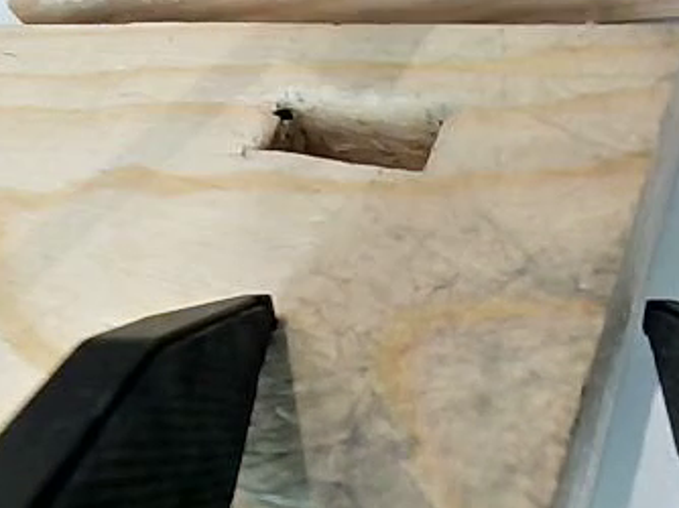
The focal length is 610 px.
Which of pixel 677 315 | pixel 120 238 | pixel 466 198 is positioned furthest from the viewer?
pixel 120 238

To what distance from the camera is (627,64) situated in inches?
4.07

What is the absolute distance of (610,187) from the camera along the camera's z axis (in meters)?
0.091

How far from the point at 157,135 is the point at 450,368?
8.9 cm

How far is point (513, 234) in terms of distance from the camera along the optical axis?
93 mm

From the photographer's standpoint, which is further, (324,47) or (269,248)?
(324,47)

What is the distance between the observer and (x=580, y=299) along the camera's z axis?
84 mm

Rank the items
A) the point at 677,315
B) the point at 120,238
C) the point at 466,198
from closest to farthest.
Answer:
the point at 677,315 → the point at 466,198 → the point at 120,238

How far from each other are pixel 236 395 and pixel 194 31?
0.107 m

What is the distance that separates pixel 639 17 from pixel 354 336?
0.110 meters

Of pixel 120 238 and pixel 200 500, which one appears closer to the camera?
pixel 200 500

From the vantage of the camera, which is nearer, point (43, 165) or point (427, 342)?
point (427, 342)

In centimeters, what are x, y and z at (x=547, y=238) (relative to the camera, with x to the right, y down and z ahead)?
(3.2, -0.2, 9.1)

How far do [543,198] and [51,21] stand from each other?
210 mm

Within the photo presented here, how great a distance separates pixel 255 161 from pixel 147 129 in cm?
3.3

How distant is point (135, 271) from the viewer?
122 millimetres

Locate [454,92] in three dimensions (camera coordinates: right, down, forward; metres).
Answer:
(0.022, -0.030, 0.114)

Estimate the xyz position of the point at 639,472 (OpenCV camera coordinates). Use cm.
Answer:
(5.4, 4.0, 10.3)

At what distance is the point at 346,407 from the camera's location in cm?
9.0

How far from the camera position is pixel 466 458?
7.9cm

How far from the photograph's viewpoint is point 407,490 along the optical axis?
8.0cm

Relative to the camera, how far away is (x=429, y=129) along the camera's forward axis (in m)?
0.123

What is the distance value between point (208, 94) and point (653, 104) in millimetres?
94
